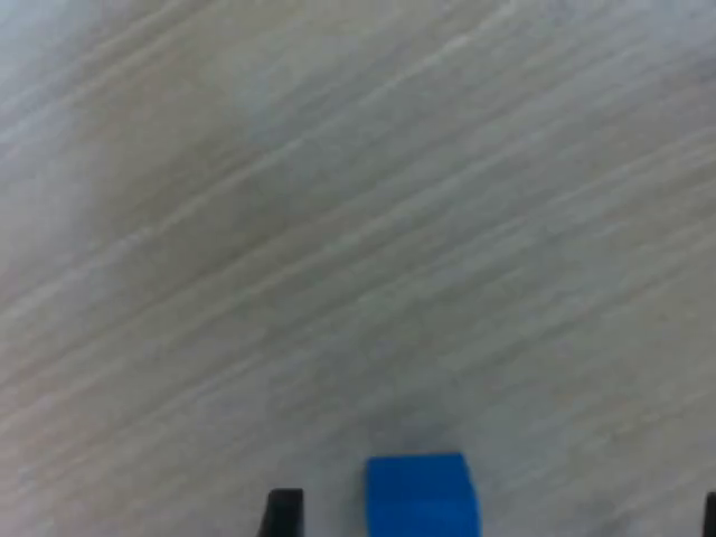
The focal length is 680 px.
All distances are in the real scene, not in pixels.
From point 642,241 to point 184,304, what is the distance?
0.115 m

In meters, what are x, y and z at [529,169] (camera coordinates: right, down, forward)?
(0.042, -0.025, 0.167)

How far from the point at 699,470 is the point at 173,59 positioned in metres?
0.167

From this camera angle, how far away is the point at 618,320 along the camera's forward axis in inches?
6.76

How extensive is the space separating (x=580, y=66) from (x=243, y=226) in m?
0.090

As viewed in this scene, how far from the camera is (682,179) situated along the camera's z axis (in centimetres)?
16.6

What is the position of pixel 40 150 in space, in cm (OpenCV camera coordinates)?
(-7.8, -3.0, 17.0)

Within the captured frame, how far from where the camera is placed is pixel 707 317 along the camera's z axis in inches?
6.74

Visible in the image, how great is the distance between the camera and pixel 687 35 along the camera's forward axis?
16.1 cm

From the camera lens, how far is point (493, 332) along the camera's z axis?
0.568ft

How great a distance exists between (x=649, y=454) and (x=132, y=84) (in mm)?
159

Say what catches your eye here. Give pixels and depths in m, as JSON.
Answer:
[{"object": "blue cube", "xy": [422, 496], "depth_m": 0.156}]

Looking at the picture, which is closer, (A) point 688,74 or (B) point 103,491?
(A) point 688,74

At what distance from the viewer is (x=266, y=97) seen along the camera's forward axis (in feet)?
0.545

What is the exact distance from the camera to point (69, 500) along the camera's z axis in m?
0.184

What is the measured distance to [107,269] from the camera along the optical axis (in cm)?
17.4
